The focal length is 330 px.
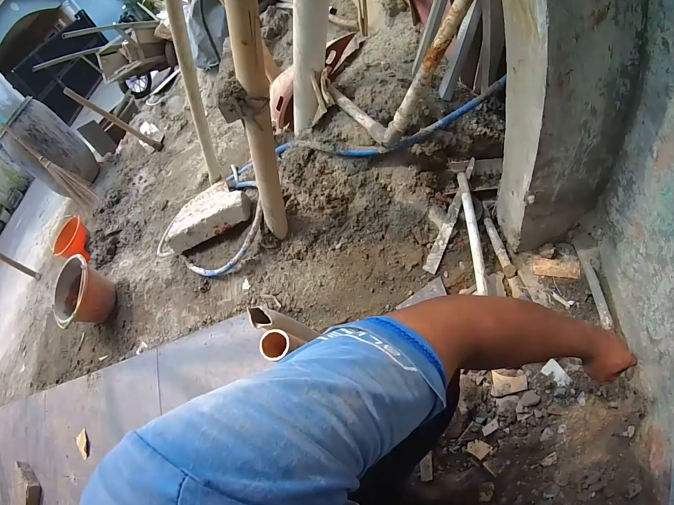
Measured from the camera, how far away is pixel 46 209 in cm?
287.8

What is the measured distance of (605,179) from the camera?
1.705 ft

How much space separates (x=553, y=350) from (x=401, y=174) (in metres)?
0.672

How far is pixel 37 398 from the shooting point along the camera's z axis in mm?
973

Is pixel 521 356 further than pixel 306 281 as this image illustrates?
No

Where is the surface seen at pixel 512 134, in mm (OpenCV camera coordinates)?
(343, -230, 548)

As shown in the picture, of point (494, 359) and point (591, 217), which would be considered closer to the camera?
point (494, 359)

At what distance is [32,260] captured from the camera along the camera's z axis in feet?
6.886

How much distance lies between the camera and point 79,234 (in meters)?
1.423

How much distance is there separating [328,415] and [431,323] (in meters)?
0.129

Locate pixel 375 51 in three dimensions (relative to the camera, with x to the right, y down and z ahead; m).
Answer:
(0.145, -0.689, 0.985)

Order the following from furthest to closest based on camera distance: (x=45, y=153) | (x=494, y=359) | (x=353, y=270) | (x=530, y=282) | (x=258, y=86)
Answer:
1. (x=45, y=153)
2. (x=353, y=270)
3. (x=530, y=282)
4. (x=258, y=86)
5. (x=494, y=359)

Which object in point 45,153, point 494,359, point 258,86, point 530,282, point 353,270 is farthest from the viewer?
point 45,153

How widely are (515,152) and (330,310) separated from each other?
59.5 cm

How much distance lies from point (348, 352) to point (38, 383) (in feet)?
5.951

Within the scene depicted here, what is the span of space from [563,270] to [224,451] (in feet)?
2.755

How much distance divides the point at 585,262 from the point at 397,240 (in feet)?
1.661

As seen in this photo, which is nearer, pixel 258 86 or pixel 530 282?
pixel 258 86

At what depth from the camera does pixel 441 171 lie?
0.885m

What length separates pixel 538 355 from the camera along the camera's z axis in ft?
0.937

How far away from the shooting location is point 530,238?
688 millimetres

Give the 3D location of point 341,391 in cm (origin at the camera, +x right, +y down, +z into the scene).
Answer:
(0.4, 7.4, 16.7)

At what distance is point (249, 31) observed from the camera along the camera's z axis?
0.476m
